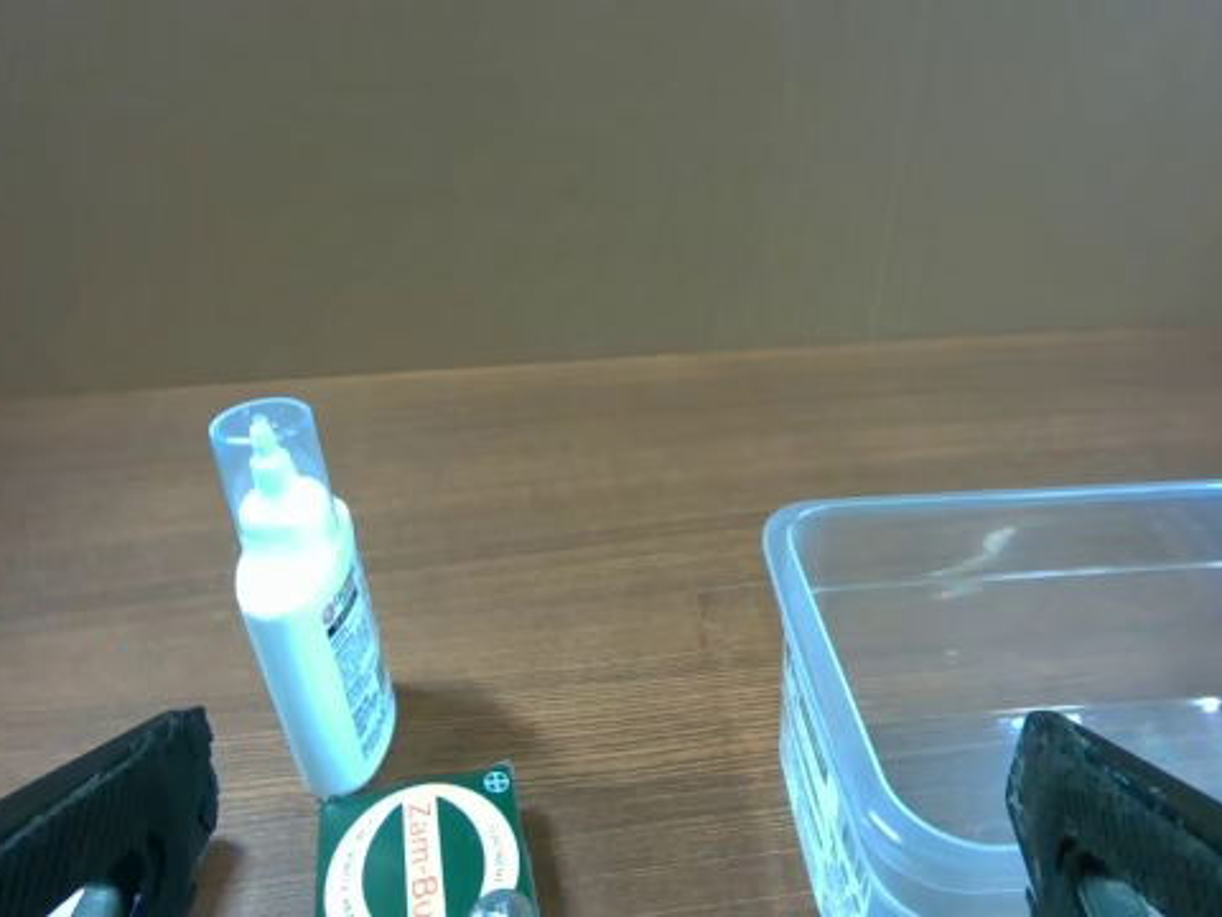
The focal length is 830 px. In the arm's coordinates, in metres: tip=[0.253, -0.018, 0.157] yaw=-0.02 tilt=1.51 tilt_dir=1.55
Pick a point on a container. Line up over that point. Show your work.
Container: at (1134, 607)
Spot straight below the gripper: below the picture
Offset right in the picture ≈ 0.187 m
Offset up in the picture ≈ 0.171 m
Picture right, in the arm's axes = (cos(yaw), sin(yaw)) = (cos(-0.02), sin(-0.02)) = (1.000, -0.020)
Picture up, in the arm's axes = (-sin(yaw), cos(yaw)) = (0.020, 1.000)
Move = offset right * picture right + offset up * picture up = 0.187 * (1.000, -0.020) + 0.171 * (0.020, 1.000) = (0.190, 0.167) m
Target = tip + move = (0.253, -0.018) + (0.190, 0.167) = (0.443, 0.149) m
Distance to move = sqrt(0.190^2 + 0.167^2) = 0.253 m
Lined up already (within 0.02 m)? 0.253 >= 0.02, so no
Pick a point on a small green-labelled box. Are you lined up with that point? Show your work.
Small green-labelled box: at (421, 852)
Spot straight below the gripper: below the picture
Offset right in the picture ≈ -0.061 m
Offset up in the picture ≈ 0.087 m
Picture right, in the arm's axes = (cos(yaw), sin(yaw)) = (cos(-0.02), sin(-0.02)) = (1.000, -0.020)
Picture up, in the arm's axes = (-sin(yaw), cos(yaw)) = (0.020, 1.000)
Move = offset right * picture right + offset up * picture up = -0.061 * (1.000, -0.020) + 0.087 * (0.020, 1.000) = (-0.059, 0.088) m
Target = tip + move = (0.253, -0.018) + (-0.059, 0.088) = (0.194, 0.070) m
Distance to move = sqrt((-0.059)^2 + 0.088^2) = 0.106 m
Lined up (within 0.02 m)? 0.106 >= 0.02, so no
